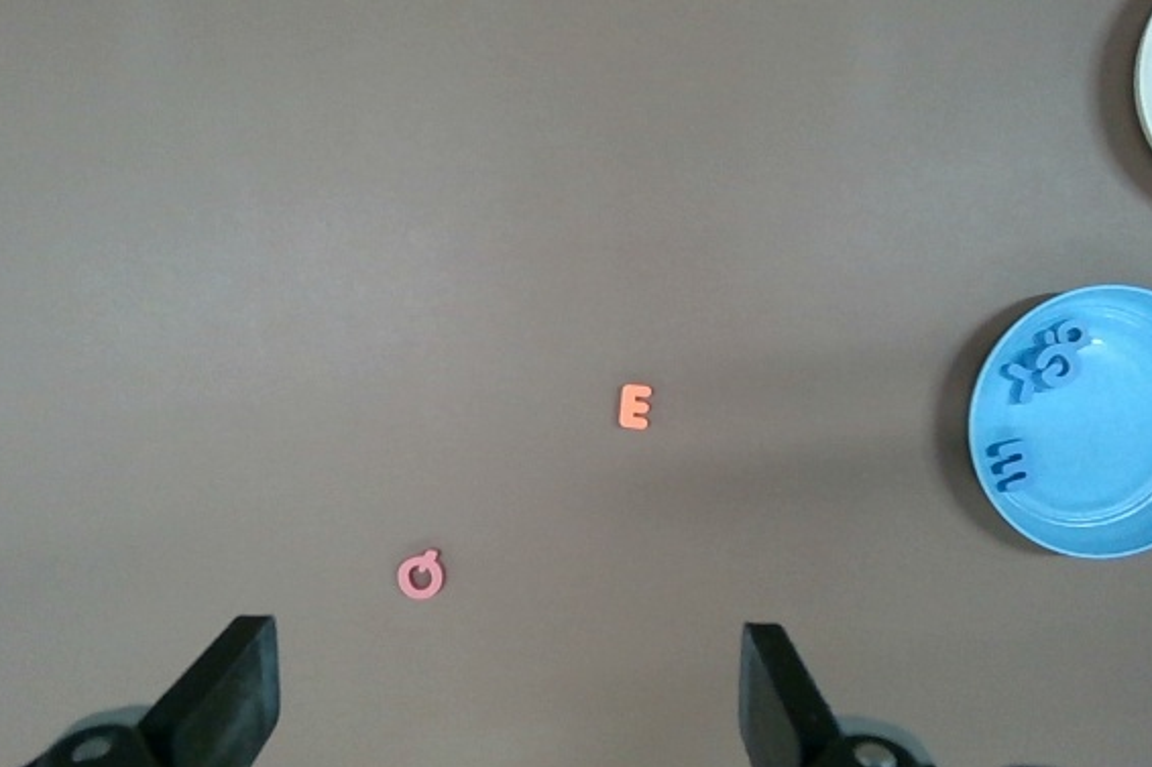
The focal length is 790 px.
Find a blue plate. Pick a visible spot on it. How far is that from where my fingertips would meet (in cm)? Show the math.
Where the fingertips would meet: at (510, 660), depth: about 16.4 cm
Blue plate: at (1089, 393), depth: about 57.8 cm
Ahead = object depth - fingertip depth = 57.8 - 16.4 = 41.4 cm
Right of the fingertips: about 40.2 cm
Down from the fingertips: about -3.9 cm
Total distance = sqrt(ahead^2 + right^2 + down^2) = sqrt(41.4^2 + 40.2^2 + (-3.9)^2) = 57.8 cm
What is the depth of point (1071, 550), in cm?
56.7
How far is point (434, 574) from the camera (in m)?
0.581
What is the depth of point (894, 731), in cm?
59.9
